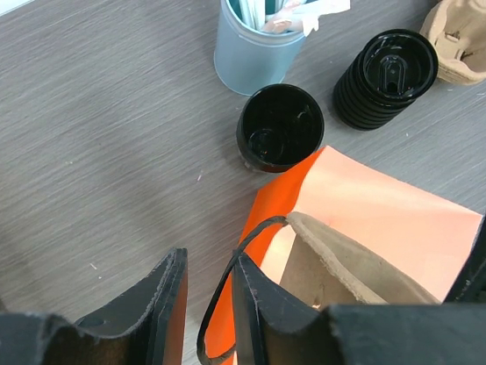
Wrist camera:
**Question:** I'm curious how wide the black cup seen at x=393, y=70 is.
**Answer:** 3.3 inches

